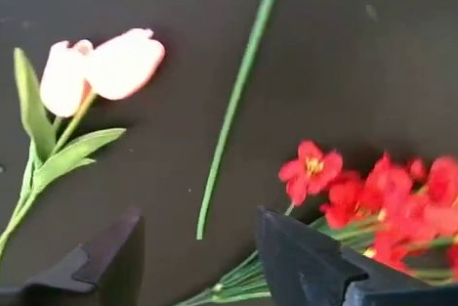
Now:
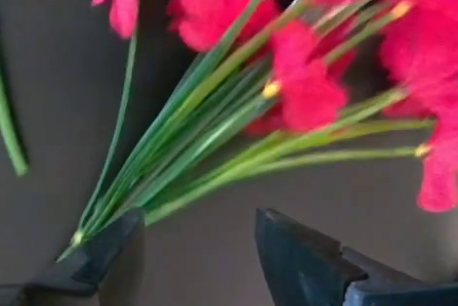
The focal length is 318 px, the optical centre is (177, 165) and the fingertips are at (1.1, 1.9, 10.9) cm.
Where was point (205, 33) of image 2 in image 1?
[341, 213]
